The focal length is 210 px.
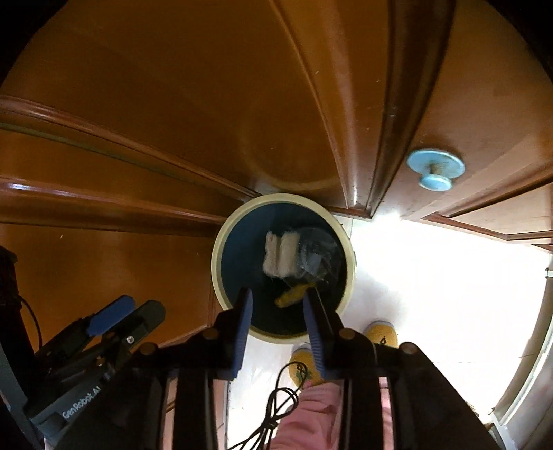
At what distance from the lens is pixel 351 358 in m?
0.06

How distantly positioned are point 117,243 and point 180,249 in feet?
0.47

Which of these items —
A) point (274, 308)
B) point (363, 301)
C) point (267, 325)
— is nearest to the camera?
point (267, 325)

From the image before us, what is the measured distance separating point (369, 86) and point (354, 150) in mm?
72

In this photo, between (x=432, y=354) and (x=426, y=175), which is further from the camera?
(x=432, y=354)

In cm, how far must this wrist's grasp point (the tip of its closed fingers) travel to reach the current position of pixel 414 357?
8.8

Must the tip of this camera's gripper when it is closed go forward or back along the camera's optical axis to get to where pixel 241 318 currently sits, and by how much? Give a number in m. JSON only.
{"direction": "back", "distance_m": 0.035}

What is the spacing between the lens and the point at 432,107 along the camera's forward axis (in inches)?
2.10

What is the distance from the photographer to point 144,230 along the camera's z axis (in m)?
0.29

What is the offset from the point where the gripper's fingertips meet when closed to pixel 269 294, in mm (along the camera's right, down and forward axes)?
(-17, 84, 318)

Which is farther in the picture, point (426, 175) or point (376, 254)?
point (376, 254)

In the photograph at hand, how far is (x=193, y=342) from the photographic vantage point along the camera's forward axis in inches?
2.90

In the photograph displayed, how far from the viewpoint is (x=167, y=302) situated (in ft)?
1.15

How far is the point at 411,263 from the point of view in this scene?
441 millimetres

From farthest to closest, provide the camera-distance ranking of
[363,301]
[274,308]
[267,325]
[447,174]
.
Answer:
1. [363,301]
2. [274,308]
3. [267,325]
4. [447,174]

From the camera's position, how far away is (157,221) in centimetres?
31.2

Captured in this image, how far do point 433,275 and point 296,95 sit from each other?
20.90 inches

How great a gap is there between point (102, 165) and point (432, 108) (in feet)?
1.05

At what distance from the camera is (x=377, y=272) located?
0.47 meters

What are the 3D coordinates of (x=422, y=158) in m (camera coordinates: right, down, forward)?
(0.082, -0.045, 0.092)

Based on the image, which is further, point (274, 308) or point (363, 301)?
point (363, 301)

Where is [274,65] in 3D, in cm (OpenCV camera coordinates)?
(-0.1, -6.8, 6.3)

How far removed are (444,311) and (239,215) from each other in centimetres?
55.4

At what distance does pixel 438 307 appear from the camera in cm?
40.8

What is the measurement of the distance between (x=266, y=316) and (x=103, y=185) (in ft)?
1.15

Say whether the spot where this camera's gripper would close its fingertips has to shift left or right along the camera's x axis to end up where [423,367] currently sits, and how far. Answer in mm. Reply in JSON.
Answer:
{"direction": "right", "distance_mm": 53}

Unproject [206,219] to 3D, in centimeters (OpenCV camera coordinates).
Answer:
(-15.0, -4.0, 43.5)
